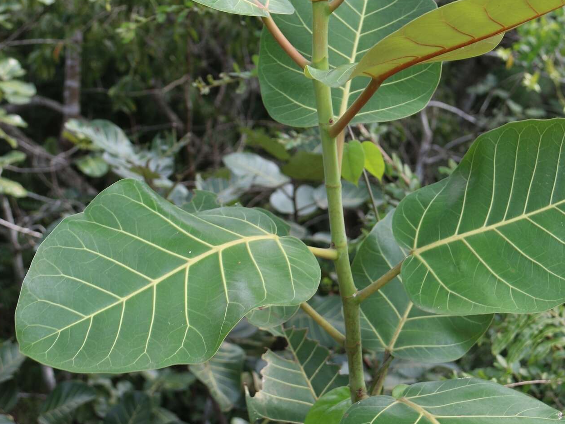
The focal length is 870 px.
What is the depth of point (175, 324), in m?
0.565
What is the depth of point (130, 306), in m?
0.563
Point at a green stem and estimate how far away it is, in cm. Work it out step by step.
Position in the image: (336, 208)
Endpoints: (314, 3), (358, 399)
Size in the image = √((358 − 314)² + (399 − 3)²) = 398 px
Actual size ≈ 31.0 cm
Distance from the camera = focal length × actual size / size in the image = 870 × 31.0 / 398 = 67.8 cm
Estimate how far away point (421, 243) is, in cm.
67.5
